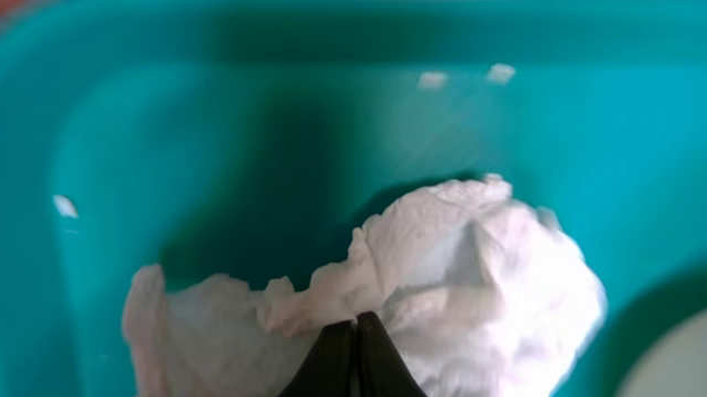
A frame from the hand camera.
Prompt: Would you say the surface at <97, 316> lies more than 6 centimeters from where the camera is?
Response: yep

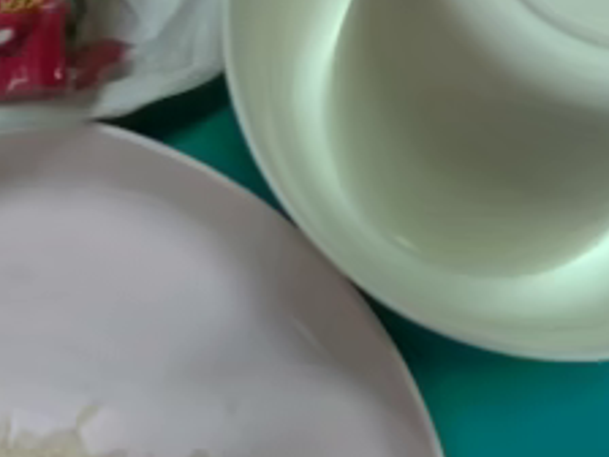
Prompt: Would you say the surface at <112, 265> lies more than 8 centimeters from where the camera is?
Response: yep

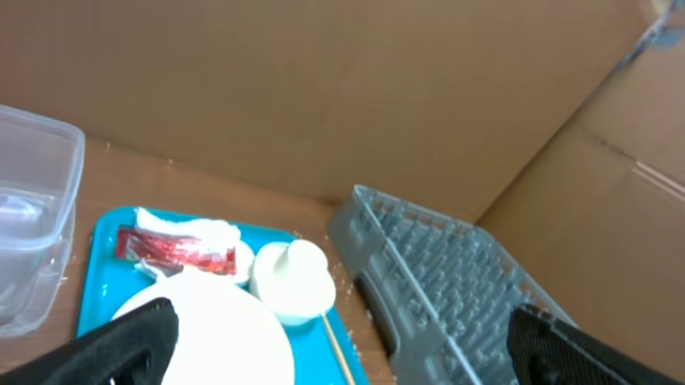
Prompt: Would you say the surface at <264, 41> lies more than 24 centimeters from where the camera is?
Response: yep

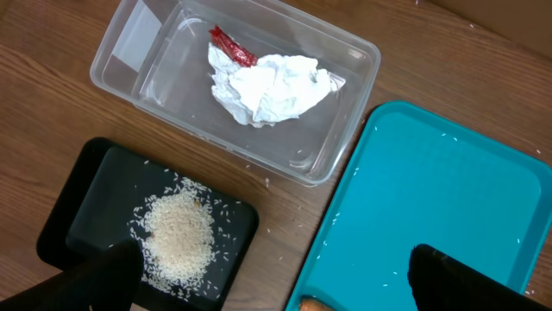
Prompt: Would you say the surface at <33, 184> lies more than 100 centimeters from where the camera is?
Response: nope

